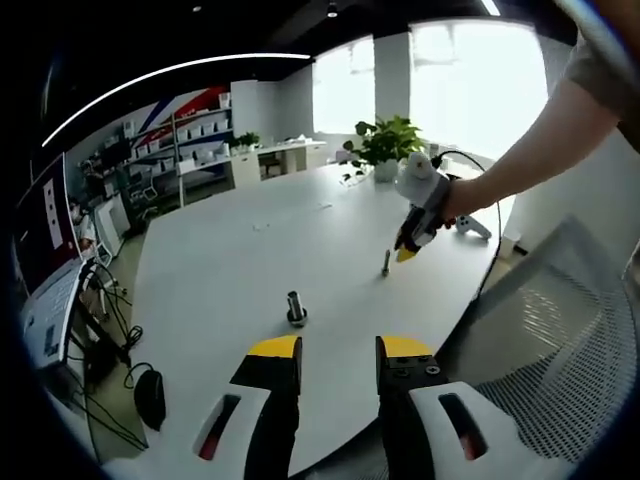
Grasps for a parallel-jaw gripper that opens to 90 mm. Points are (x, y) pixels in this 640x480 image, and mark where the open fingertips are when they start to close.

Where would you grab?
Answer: [[280, 309], [311, 306]]

